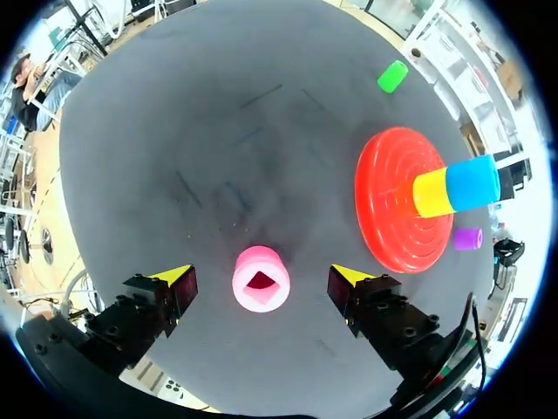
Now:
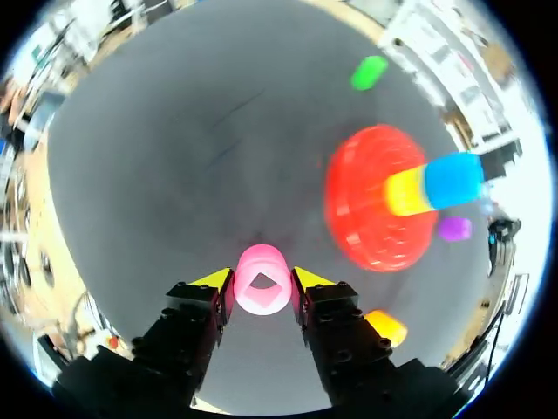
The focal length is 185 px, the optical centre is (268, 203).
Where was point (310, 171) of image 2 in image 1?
[336, 166]
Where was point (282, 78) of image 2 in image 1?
[309, 74]
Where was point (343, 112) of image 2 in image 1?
[367, 112]
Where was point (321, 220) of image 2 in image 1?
[345, 216]
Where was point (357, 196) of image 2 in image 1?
[381, 194]
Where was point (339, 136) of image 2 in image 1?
[364, 135]
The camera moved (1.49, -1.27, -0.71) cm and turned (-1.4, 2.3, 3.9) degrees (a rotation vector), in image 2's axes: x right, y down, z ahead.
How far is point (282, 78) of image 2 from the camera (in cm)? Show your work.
In image 1: (309, 74)
Lens distortion: too large to triangulate
Estimated depth ~ 18.6 cm
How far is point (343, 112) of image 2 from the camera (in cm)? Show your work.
In image 1: (367, 112)
Lens distortion: too large to triangulate
Estimated depth ~ 18.9 cm
